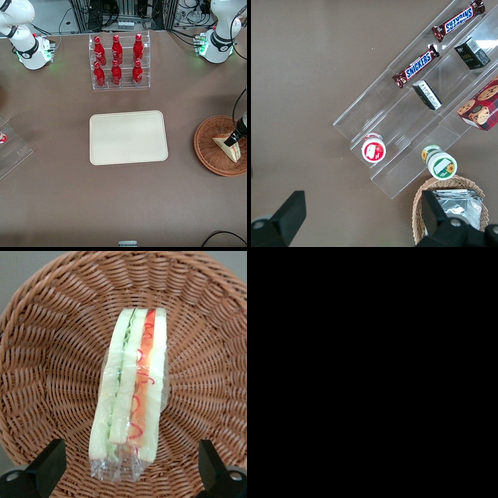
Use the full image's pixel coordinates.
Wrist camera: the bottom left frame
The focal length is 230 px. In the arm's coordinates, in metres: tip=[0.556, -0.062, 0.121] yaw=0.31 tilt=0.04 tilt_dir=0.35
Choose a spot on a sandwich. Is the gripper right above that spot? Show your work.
Sandwich: pixel (131, 400)
Spot straight below the gripper: (134, 443)
Error right in the image ≈ -0.002 m
Error up in the image ≈ 0.029 m
Image right, in the arm's axes = (cos(yaw), sin(yaw)) = (cos(0.31), sin(0.31)) = (0.952, 0.305)
Image up, in the arm's axes = (-sin(yaw), cos(yaw)) = (-0.305, 0.952)
Move = error right × image right + error up × image up = -0.002 × (0.952, 0.305) + 0.029 × (-0.305, 0.952) = (-0.011, 0.027) m
Goal = tip + move = (0.556, -0.062) + (-0.011, 0.027) = (0.545, -0.035) m
Distance to move = √((-0.011)² + 0.027²) = 0.029 m
Lined up (within 0.02 m)? 0.029 ≥ 0.02, so no
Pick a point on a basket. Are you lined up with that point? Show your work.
Basket: pixel (37, 356)
Spot straight below the gripper: (134, 443)
Error right in the image ≈ -0.108 m
Error up in the image ≈ 0.054 m
Image right, in the arm's axes = (cos(yaw), sin(yaw)) = (cos(0.31), sin(0.31)) = (0.952, 0.305)
Image up, in the arm's axes = (-sin(yaw), cos(yaw)) = (-0.305, 0.952)
Move = error right × image right + error up × image up = -0.108 × (0.952, 0.305) + 0.054 × (-0.305, 0.952) = (-0.119, 0.018) m
Goal = tip + move = (0.556, -0.062) + (-0.119, 0.018) = (0.437, -0.044) m
Distance to move = √((-0.119)² + 0.018²) = 0.120 m
Lined up (within 0.02 m)? 0.120 ≥ 0.02, so no
